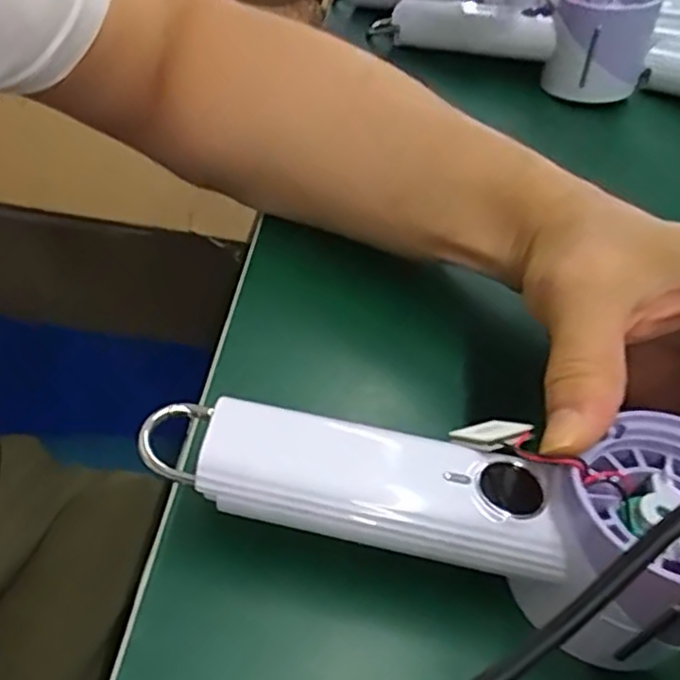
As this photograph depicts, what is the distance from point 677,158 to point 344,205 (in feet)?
1.06

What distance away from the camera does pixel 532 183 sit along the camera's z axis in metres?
0.30

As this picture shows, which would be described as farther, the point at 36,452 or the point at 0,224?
the point at 0,224

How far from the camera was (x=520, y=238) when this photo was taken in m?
0.30

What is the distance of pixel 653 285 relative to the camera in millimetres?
250

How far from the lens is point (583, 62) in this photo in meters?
0.52

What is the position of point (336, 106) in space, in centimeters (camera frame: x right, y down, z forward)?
(-0.5, -10.9, 34.7)

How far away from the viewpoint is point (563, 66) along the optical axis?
1.736ft

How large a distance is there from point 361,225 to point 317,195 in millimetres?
27

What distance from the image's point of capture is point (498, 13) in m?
0.57

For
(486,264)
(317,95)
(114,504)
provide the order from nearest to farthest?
(486,264) → (317,95) → (114,504)

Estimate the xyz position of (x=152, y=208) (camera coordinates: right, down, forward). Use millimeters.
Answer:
(-162, -111, 587)

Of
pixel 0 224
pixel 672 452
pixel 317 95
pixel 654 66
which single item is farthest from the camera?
pixel 0 224

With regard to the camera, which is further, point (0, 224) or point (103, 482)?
point (0, 224)

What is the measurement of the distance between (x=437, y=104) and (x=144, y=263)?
0.41 m

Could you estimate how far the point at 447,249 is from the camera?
33.1cm

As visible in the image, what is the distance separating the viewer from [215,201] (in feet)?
1.90

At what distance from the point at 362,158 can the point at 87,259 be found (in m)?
0.43

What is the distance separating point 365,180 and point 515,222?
7.7 centimetres

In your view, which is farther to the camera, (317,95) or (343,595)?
(317,95)

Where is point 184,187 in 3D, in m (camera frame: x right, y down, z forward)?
(-0.132, -0.125, 0.579)

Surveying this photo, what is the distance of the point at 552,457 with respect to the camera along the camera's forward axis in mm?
218

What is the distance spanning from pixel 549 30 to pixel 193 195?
282mm
